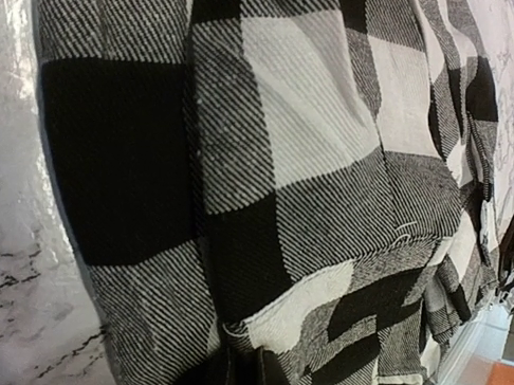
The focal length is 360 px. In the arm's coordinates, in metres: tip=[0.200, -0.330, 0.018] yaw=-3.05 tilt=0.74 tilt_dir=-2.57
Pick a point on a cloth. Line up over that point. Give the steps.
Cloth: at (271, 109)
Going straight down, the gripper lands at: (227, 352)
Gap right in the picture ≈ -0.003 m
Gap up in the picture ≈ 0.070 m
Picture right, in the arm's axes = (cos(yaw), sin(yaw)) = (cos(-3.05), sin(-3.05)) = (-0.996, -0.091)
Picture up, in the arm's axes = (-sin(yaw), cos(yaw)) = (0.091, -0.996)
Move = gap right · picture right + gap up · picture up = -0.003 · (-0.996, -0.091) + 0.070 · (0.091, -0.996) = (0.009, -0.069) m
New position = tip + move = (0.200, -0.330) + (0.009, -0.069) = (0.209, -0.399) m
Length of the move = √(0.009² + (-0.069)²) = 0.070 m
Lined up to begin with (within 0.02 m)? 0.070 ≥ 0.02, so no
